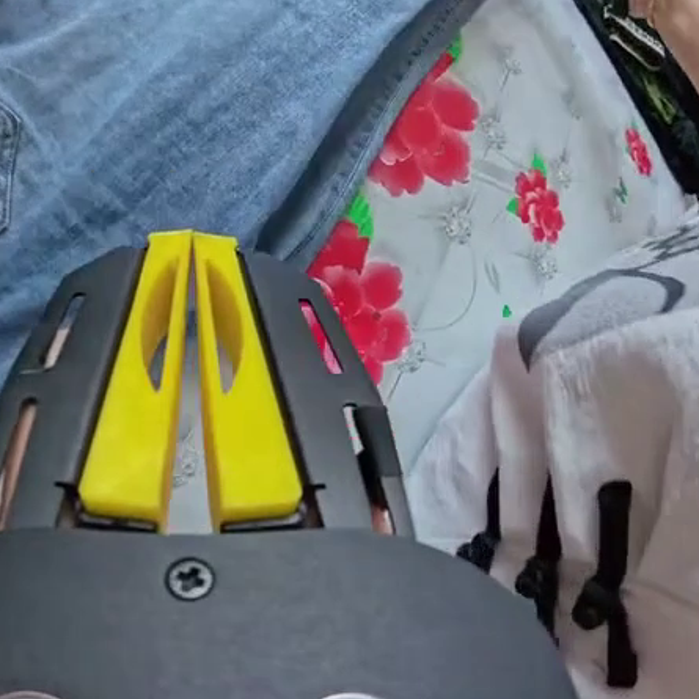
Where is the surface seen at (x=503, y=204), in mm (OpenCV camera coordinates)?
(169, -140, 450)

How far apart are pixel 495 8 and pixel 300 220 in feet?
1.47

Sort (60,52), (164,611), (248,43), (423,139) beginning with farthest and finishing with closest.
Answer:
(423,139) > (248,43) > (60,52) > (164,611)

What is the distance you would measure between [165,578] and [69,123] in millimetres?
324

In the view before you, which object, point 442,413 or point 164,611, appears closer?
point 164,611

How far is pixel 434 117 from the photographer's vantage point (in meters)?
0.41

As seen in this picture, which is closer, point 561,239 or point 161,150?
point 161,150

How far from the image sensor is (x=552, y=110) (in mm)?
511

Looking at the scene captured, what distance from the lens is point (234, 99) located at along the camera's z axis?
301mm

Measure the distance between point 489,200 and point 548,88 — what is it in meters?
0.24

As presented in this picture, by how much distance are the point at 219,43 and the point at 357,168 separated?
16.1 cm

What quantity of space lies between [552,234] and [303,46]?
343 mm

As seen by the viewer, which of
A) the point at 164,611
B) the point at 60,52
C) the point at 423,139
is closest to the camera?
the point at 164,611

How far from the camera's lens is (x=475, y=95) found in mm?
441

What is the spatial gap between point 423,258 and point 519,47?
0.36 m

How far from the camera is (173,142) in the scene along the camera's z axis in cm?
28.0

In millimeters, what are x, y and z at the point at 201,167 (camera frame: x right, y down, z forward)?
(-105, -133, 291)

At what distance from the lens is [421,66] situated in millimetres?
401

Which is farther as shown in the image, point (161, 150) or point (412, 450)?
point (412, 450)

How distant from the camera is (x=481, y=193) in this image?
1.425ft

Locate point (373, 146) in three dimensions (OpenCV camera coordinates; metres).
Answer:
(0.028, -0.173, 0.364)

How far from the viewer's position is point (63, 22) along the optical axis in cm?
23.7

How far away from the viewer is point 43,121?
0.766 ft
